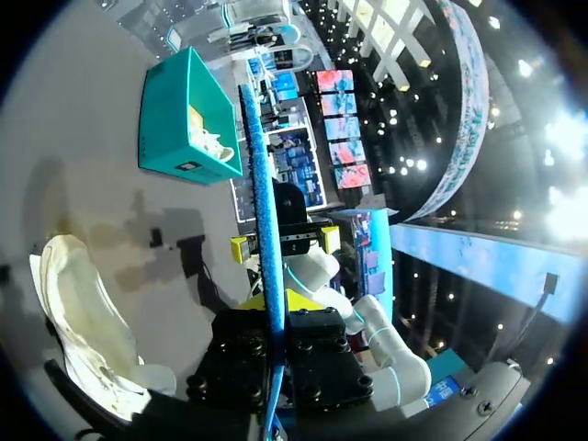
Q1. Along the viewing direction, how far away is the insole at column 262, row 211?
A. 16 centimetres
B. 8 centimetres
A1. B

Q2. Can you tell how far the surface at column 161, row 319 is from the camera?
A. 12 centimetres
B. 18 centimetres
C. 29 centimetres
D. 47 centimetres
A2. C

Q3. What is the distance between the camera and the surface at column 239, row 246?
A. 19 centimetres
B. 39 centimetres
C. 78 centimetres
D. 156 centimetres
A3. A

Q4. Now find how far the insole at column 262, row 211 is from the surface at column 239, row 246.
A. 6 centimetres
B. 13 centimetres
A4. B

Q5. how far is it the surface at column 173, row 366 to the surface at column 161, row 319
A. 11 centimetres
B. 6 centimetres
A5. A

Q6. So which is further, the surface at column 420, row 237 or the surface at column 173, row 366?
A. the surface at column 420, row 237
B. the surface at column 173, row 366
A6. A

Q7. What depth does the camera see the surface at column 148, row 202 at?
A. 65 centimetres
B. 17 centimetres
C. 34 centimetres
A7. C

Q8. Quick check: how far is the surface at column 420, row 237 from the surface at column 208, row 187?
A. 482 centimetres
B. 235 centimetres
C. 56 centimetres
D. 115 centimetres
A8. A

